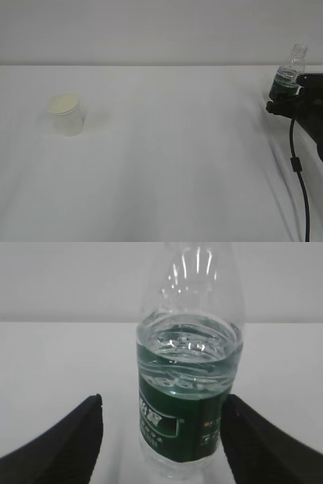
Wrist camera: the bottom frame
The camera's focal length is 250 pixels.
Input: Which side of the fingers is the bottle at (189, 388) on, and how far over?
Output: Right: 1.5 centimeters.
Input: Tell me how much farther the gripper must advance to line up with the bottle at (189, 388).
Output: 0.9 centimeters.
